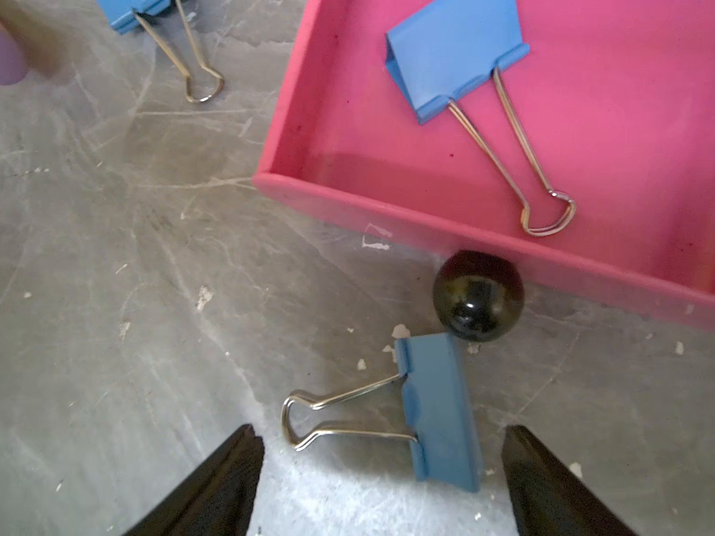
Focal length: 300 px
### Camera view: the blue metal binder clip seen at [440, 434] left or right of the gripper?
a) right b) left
a

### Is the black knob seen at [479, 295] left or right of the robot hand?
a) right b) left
a

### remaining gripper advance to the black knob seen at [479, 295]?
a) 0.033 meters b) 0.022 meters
b

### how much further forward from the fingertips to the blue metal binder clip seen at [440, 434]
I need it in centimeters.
1.5 centimeters

